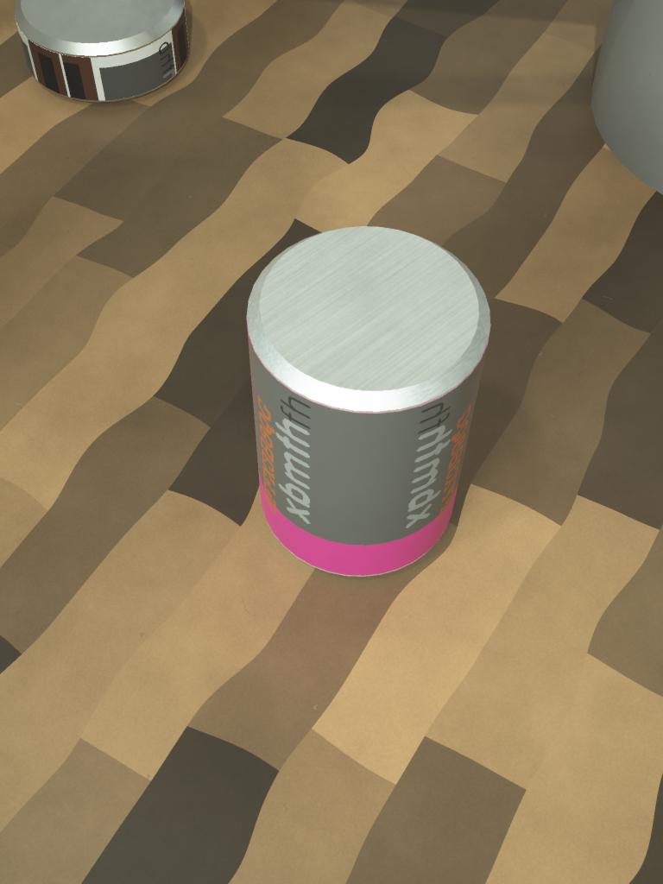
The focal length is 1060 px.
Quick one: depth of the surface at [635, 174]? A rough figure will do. 51 cm
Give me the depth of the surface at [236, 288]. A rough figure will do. 47 cm
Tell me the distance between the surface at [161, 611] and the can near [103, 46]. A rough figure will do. 29 cm
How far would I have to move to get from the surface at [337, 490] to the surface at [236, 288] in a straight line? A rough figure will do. 16 cm
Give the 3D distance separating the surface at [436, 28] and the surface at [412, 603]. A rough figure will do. 35 cm
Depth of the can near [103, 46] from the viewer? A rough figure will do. 51 cm
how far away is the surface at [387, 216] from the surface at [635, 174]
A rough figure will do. 13 cm
